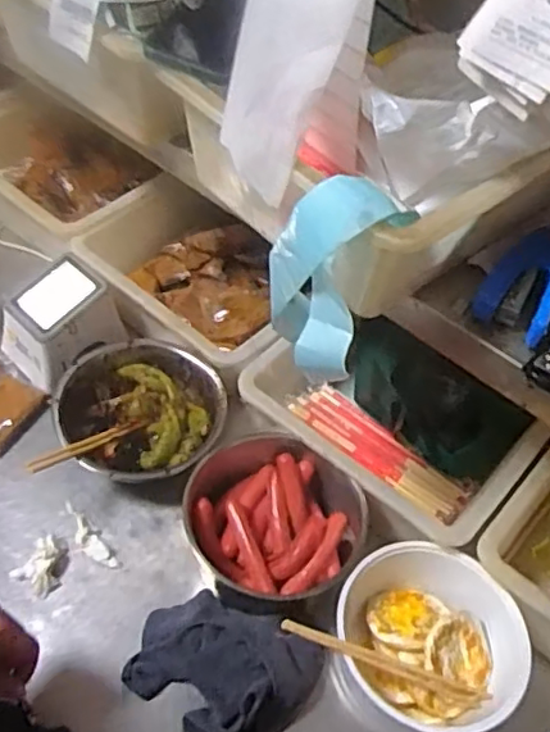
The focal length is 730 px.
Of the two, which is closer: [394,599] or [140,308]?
[394,599]

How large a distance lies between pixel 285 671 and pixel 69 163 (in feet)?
2.61

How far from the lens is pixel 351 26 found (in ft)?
1.54

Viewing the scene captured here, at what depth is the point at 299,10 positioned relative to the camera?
0.47 m

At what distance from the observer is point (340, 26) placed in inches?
17.97

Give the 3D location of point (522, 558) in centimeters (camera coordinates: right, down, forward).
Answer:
(25.9, 20.2, 77.2)

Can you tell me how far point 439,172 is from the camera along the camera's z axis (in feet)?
1.79

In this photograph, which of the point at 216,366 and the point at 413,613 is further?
the point at 216,366

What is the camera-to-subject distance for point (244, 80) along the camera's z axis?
1.642ft

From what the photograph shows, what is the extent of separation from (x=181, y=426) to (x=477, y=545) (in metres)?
0.34

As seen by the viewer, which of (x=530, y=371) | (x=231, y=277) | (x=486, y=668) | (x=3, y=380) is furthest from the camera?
(x=231, y=277)

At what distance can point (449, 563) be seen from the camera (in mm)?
746

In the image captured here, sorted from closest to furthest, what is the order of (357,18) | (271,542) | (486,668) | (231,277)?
(357,18) → (486,668) → (271,542) → (231,277)

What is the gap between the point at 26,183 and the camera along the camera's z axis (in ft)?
3.31

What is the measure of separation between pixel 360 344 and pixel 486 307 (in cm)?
29.4

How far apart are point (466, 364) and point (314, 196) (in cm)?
20.6

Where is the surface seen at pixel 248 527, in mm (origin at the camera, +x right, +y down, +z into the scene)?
(-27, 163, 732)

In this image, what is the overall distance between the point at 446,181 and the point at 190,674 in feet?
1.58

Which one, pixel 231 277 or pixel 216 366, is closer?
pixel 216 366

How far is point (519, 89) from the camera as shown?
0.42 metres

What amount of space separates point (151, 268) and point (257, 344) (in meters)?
0.23

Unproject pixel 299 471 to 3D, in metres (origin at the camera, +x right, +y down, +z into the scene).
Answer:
(0.025, 0.108, 0.745)

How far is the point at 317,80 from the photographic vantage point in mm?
472
